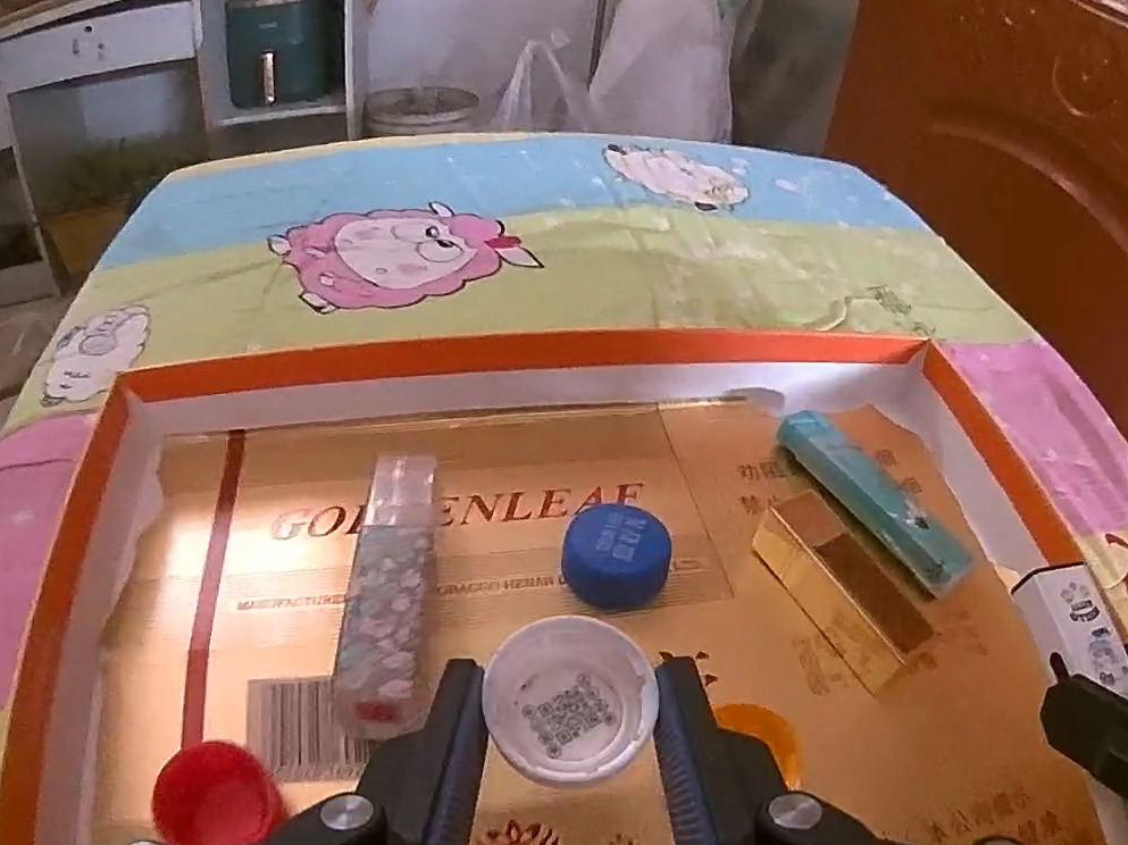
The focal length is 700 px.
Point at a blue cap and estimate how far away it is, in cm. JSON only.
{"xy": [615, 548], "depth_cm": 18.6}
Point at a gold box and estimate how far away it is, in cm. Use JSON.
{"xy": [836, 578], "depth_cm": 17.8}
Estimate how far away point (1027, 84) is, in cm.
51.2
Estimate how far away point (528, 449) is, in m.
0.227
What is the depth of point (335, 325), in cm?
27.3
